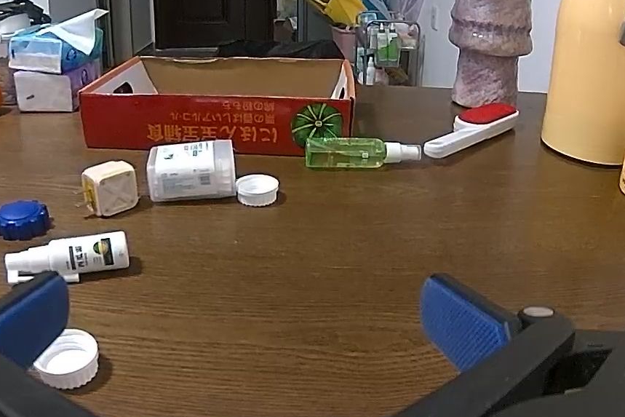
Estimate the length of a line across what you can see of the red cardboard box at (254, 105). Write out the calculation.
Real size ≈ 32.7 cm
Endpoints: (79, 100), (352, 108)
Size in the image = √((352 - 79)² + (108 - 100)²) = 273 px
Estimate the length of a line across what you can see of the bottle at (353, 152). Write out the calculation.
Real size ≈ 13.2 cm
Endpoints: (305, 152), (421, 152)
Size in the image = 421 - 305 = 116 px
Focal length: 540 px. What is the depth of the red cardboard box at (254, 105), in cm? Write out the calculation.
Distance from the camera = focal length × real size / size in the image = 540 × 32.7 / 273 = 64.7 cm
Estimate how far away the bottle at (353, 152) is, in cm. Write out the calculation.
Distance from the camera = focal length × real size / size in the image = 540 × 13.2 / 116 = 61.4 cm
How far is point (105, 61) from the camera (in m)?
4.114
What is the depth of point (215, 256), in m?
0.433
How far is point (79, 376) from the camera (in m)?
0.289
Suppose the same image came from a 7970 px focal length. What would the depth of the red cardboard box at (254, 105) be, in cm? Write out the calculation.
Distance from the camera = focal length × real size / size in the image = 7970 × 32.7 / 273 = 954.6 cm
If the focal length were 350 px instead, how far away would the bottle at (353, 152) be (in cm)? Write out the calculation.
Distance from the camera = focal length × real size / size in the image = 350 × 13.2 / 116 = 39.8 cm
